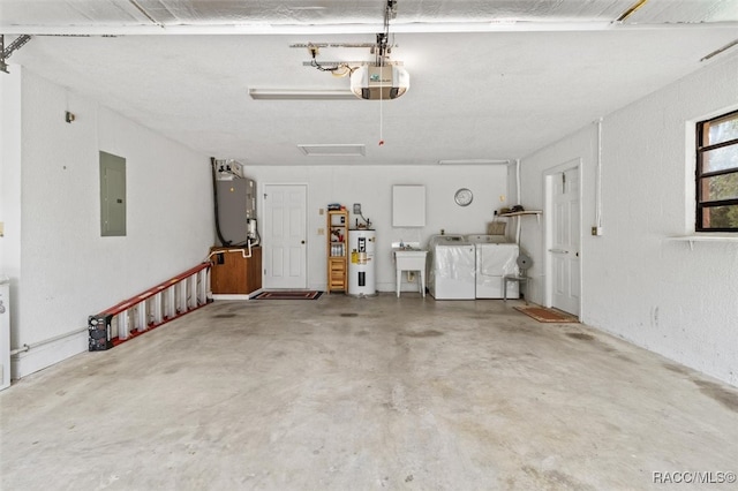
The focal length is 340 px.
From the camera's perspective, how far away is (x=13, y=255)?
2846mm

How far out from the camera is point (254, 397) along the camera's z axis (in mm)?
2477

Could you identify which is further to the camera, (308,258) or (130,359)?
(308,258)

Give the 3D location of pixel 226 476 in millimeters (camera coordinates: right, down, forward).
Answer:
(-689, 1119, 1654)

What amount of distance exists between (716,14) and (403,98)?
2256mm

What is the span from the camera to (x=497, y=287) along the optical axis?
6199 millimetres

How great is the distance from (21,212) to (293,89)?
255cm

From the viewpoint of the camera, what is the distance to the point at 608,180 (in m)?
4.00

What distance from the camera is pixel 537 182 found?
18.8ft

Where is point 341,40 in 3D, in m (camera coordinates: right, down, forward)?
(-0.19, -1.46, 2.44)

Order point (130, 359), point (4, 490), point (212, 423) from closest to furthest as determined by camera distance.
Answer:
point (4, 490) → point (212, 423) → point (130, 359)

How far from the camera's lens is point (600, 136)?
163 inches

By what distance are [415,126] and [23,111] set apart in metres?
3.86

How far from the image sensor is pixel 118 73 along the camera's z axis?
2936mm

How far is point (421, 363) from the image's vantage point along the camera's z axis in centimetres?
311

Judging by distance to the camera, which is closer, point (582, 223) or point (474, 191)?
point (582, 223)

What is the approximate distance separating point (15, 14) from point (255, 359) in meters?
2.85

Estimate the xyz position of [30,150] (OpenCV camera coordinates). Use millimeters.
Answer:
(-2934, -825, 2963)

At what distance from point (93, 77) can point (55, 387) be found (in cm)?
263

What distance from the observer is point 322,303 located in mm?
5906

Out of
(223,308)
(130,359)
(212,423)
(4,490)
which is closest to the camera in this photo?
(4,490)

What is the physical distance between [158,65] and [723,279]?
4.83 metres

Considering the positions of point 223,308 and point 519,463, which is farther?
point 223,308
